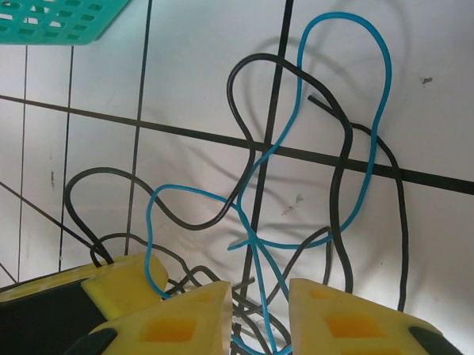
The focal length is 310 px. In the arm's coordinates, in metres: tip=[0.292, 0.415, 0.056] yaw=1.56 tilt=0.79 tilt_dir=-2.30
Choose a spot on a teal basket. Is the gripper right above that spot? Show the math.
Teal basket: at (37, 15)
Where the gripper would land: (322, 267)
Offset right in the image ≈ -0.138 m
Offset up in the image ≈ 0.130 m
Image right, in the arm's axes = (cos(yaw), sin(yaw)) = (cos(1.56), sin(1.56)) = (0.011, 1.000)
Image up, in the arm's axes = (-sin(yaw), cos(yaw)) = (-1.000, 0.011)
Move = offset right × image right + offset up × image up = -0.138 × (0.011, 1.000) + 0.130 × (-1.000, 0.011) = (-0.132, -0.137) m
Goal = tip + move = (0.292, 0.415) + (-0.132, -0.137) = (0.160, 0.278) m
Distance to move = √((-0.132)² + (-0.137)²) = 0.190 m
Lined up (within 0.02 m)? 0.190 ≥ 0.02, so no
